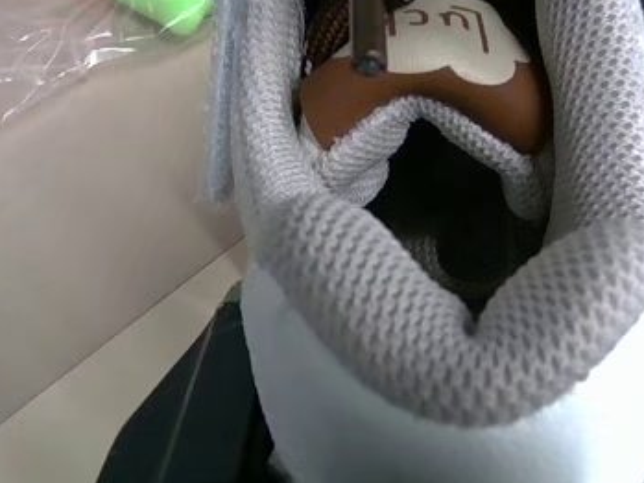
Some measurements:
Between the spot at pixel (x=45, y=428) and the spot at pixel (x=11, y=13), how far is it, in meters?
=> 0.218 meters
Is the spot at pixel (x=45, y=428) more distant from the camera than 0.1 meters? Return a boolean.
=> True
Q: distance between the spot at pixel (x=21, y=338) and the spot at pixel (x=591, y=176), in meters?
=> 0.273 meters
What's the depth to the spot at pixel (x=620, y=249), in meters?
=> 0.057 meters
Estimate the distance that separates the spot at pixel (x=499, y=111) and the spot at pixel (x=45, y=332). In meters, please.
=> 0.262 meters
